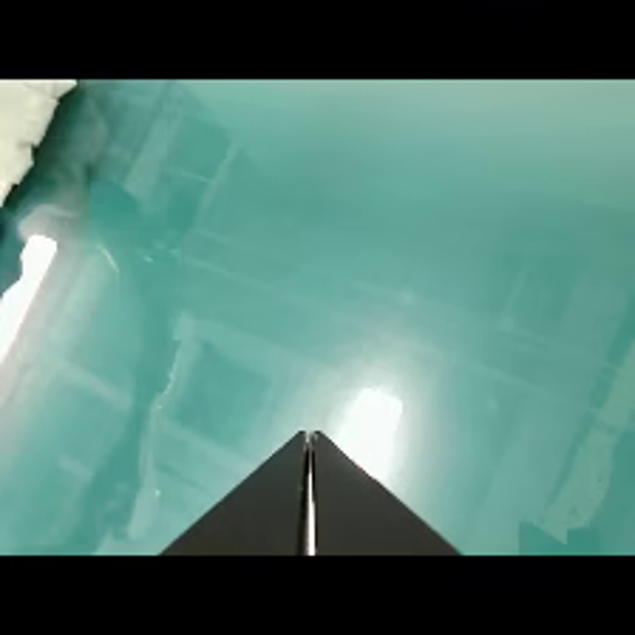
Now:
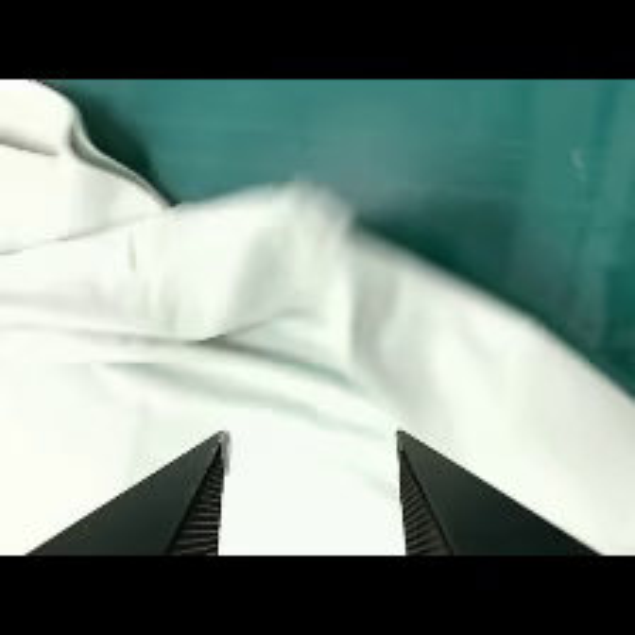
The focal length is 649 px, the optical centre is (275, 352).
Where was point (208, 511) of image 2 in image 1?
on the gripper
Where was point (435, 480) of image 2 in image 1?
on the gripper
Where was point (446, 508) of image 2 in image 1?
on the gripper
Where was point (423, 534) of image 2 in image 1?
on the gripper
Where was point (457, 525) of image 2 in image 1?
on the gripper
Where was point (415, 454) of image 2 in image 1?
on the gripper
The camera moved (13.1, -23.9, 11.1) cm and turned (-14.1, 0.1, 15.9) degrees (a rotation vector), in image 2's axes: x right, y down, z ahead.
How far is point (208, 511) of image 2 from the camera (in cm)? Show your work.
Match in image 1: it moves with the camera, so can't triangulate
Depth by eye ≈ 14.8 cm
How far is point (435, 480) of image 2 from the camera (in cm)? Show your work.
Match in image 1: it moves with the camera, so can't triangulate
Depth by eye ≈ 13.4 cm
